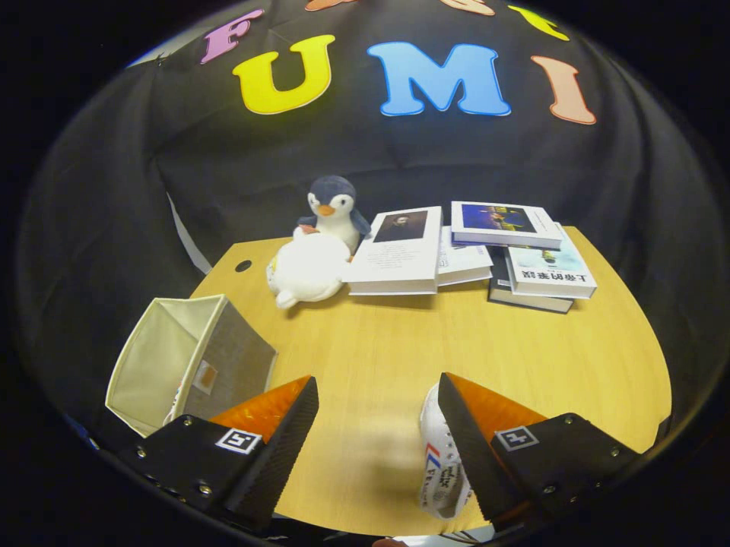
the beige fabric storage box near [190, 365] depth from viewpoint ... 8.4 inches
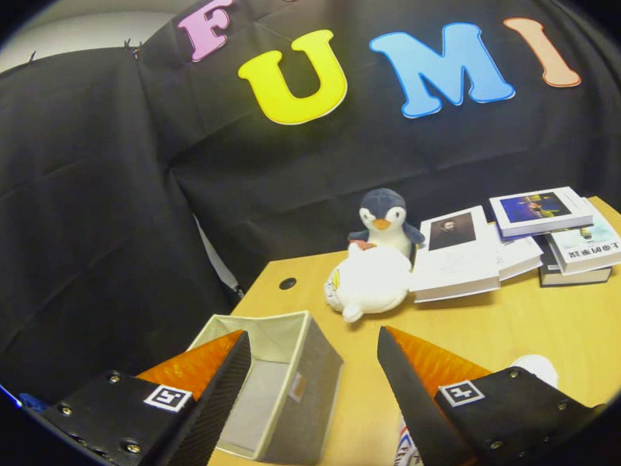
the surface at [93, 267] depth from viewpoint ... 24.9 inches
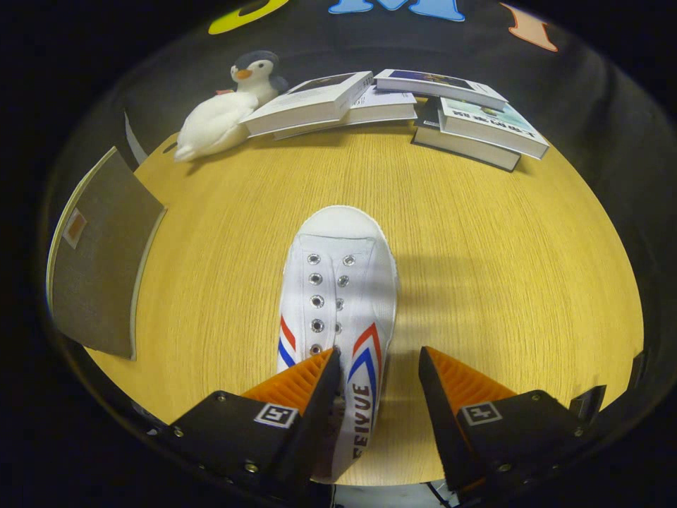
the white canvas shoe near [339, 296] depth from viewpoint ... 6.1 inches
